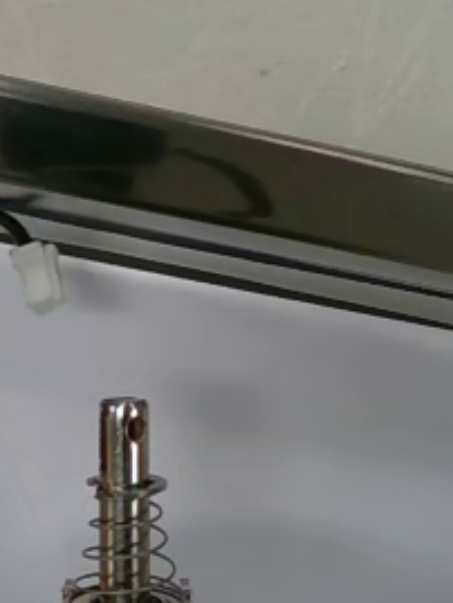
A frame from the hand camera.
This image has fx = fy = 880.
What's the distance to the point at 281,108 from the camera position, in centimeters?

13.5cm

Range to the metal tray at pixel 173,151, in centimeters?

10.4cm

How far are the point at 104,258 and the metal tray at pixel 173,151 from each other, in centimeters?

3.4cm

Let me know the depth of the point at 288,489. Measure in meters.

0.148m

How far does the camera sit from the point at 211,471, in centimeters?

14.5cm

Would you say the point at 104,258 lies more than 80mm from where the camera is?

yes

